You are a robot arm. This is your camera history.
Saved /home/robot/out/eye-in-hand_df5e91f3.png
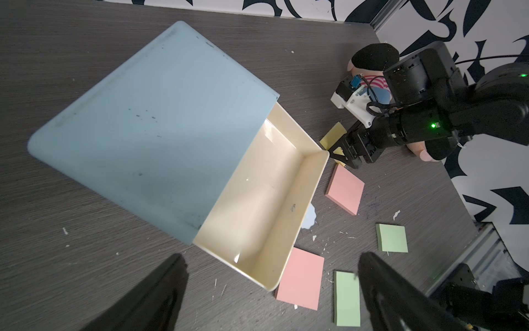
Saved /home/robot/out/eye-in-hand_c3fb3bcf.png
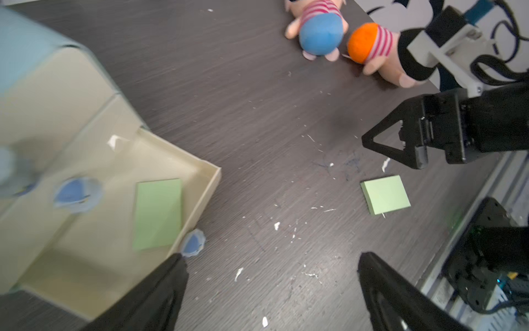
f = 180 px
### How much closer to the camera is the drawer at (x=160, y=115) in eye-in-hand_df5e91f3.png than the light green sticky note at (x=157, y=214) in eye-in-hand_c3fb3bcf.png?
0.080 m.

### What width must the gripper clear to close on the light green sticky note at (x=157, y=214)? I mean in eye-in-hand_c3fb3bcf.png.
0.059 m.

